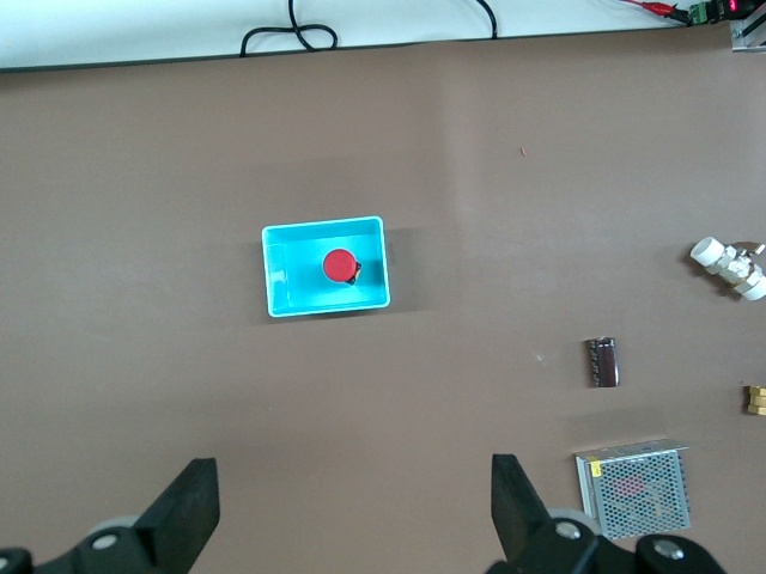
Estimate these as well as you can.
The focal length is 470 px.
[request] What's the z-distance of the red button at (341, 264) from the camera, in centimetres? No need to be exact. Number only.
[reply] 53
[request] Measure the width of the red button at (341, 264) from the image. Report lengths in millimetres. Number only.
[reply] 43
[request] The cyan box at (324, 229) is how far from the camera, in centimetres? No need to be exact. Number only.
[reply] 57
